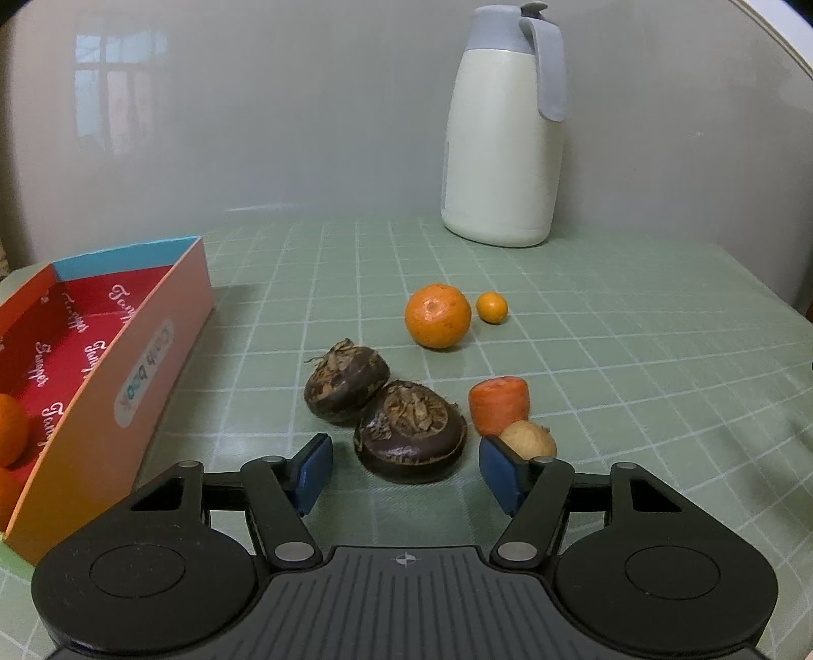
### Is more or less of the cardboard box located at x=100, y=333 found on the photo's right half than on its left half?
Less.

### In a y-up frame laid over the photo, is the y component of the offset vector from the dark fruit located at x=410, y=434 toward the white thermos jug negative or positive?
Positive.

